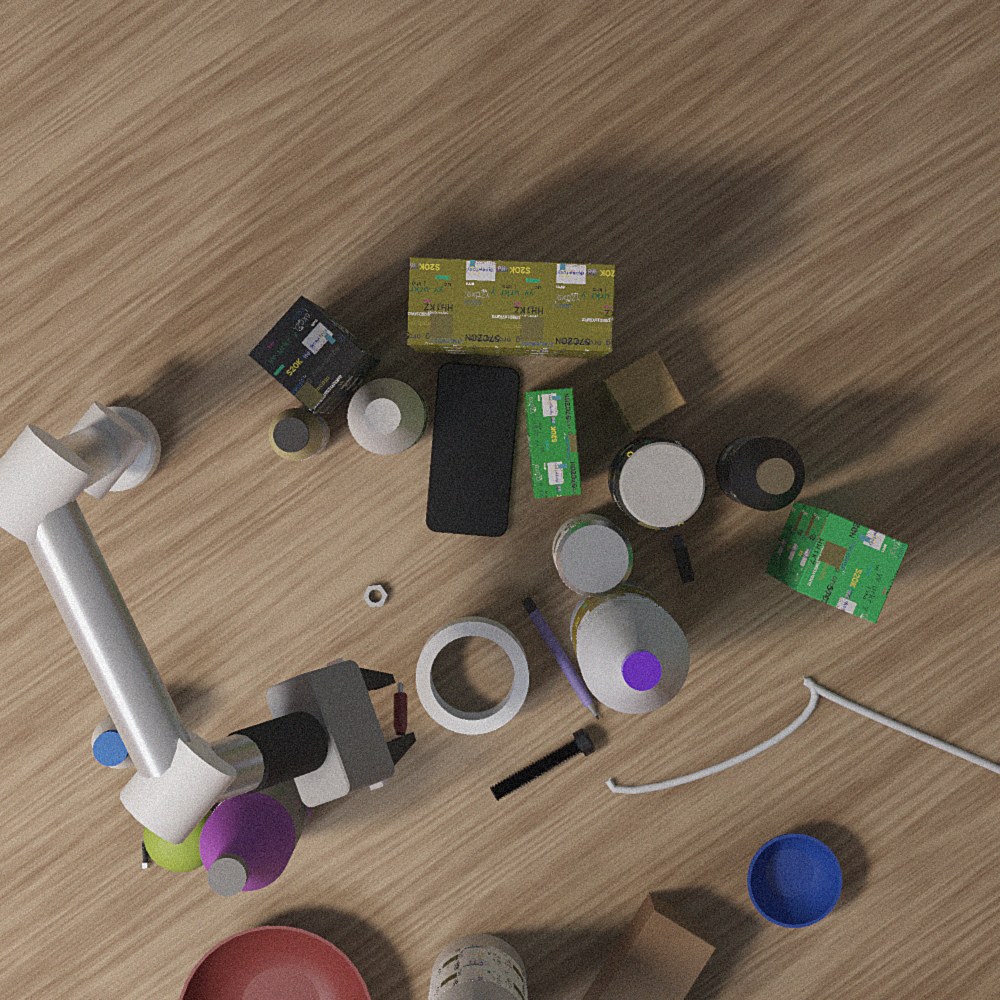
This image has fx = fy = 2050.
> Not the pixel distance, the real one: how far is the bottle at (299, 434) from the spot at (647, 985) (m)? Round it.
0.6 m.
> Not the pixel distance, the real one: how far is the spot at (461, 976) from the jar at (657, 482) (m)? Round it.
0.5 m.
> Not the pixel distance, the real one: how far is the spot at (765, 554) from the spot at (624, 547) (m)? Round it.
0.2 m.
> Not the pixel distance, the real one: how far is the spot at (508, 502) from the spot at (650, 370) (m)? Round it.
0.2 m.
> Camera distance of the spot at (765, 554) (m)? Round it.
1.9 m.
